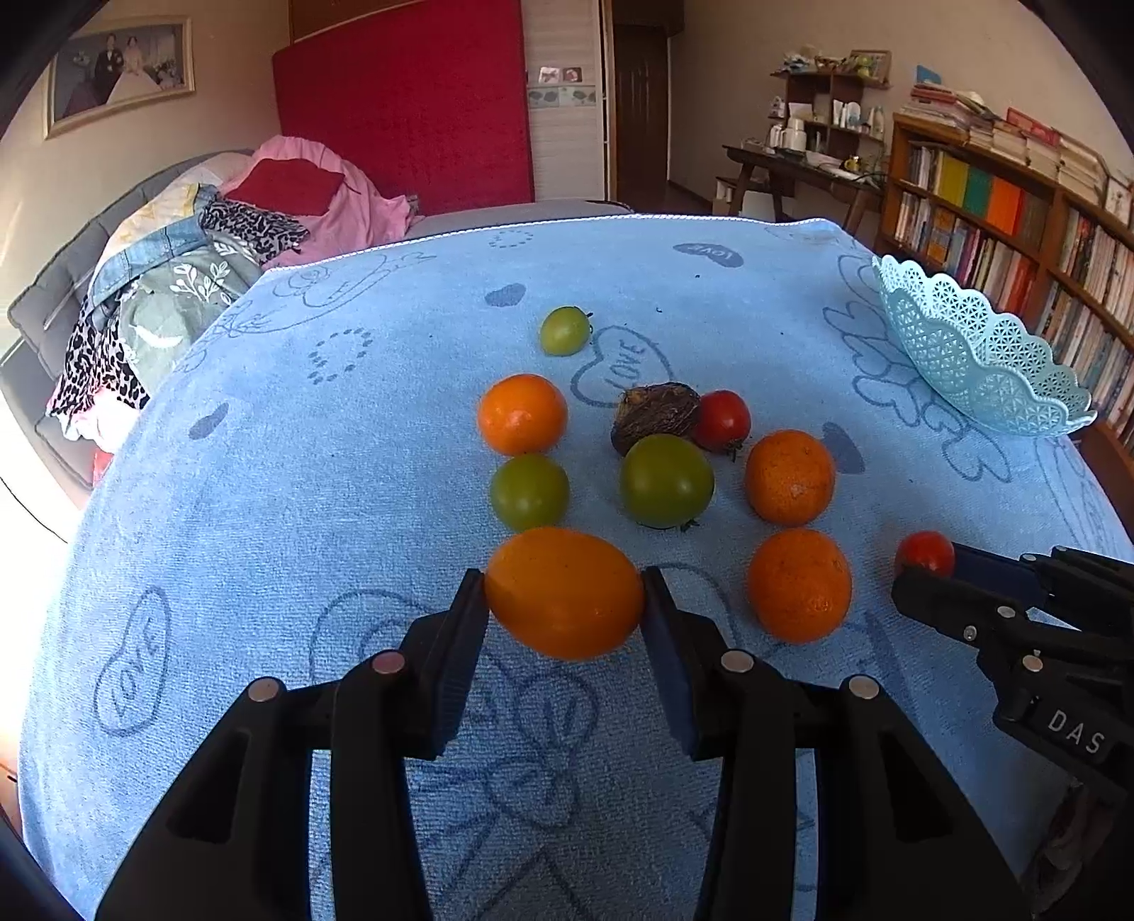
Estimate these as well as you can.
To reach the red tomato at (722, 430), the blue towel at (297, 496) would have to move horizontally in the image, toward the right.
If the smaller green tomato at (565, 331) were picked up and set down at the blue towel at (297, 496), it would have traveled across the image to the left.
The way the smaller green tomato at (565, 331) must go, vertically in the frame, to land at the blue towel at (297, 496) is down.
